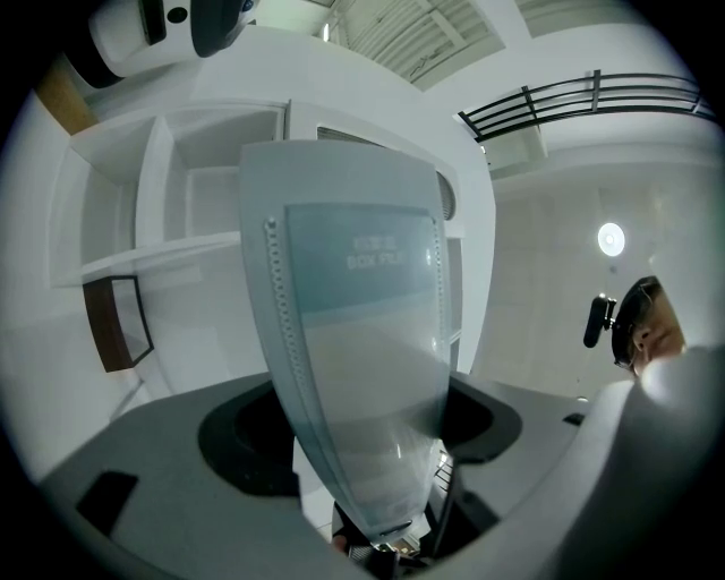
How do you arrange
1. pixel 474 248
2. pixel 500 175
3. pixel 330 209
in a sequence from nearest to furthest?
pixel 330 209 → pixel 474 248 → pixel 500 175

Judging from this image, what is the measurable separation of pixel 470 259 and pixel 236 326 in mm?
1527

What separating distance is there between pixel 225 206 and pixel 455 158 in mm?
1603

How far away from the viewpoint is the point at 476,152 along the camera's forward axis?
144.5 centimetres

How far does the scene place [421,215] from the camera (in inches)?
2.87

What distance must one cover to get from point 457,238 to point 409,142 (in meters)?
0.400

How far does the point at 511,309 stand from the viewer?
2626mm

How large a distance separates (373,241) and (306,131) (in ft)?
1.163

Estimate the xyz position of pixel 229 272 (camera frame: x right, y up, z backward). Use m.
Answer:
(-0.369, 0.041, -0.399)

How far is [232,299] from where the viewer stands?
412mm

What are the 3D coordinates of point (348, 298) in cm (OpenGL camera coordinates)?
(-0.5, -0.4, -6.0)

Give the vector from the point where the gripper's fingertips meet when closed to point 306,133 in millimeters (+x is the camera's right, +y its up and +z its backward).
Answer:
(-117, 348, -141)

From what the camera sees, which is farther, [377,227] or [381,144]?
[381,144]

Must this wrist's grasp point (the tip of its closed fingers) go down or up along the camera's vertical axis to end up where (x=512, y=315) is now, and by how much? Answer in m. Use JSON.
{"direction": "down", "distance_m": 0.479}

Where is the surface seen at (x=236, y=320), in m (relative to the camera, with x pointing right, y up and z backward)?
(-0.365, -0.094, -0.420)

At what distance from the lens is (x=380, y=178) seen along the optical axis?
0.210 feet

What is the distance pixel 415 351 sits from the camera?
0.073 meters

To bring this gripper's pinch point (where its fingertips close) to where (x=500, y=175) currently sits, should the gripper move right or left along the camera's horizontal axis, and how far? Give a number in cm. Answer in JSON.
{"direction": "right", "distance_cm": 257.3}

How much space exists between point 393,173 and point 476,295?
1659mm

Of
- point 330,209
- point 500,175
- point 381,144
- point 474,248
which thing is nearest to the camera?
point 330,209

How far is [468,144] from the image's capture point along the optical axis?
1310mm

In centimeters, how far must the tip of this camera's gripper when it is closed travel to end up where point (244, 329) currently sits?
48.7

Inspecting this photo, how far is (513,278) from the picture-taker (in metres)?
2.563

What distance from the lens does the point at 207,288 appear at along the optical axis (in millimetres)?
367

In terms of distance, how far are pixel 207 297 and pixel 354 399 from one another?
1.697ft

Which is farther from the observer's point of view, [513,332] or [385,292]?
[513,332]

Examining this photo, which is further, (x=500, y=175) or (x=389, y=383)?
(x=500, y=175)
